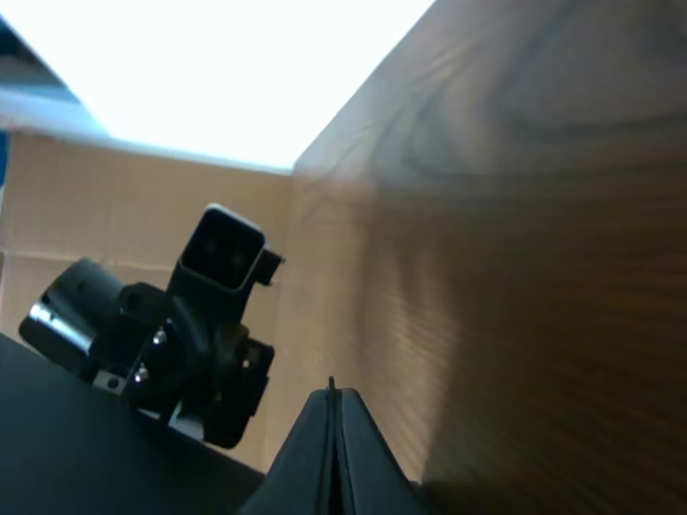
* **more remote of the spot at 395,421 and the spot at 508,308:** The spot at 395,421.
* **farther from camera (the spot at 279,402 vs the spot at 594,404):** The spot at 279,402.
* **camera range to the spot at 294,93:** 52.8 centimetres.
* **viewer distance to the spot at 534,148:** 19.7 centimetres.
* **the spot at 686,406 depth from viewpoint:** 12.5 centimetres.
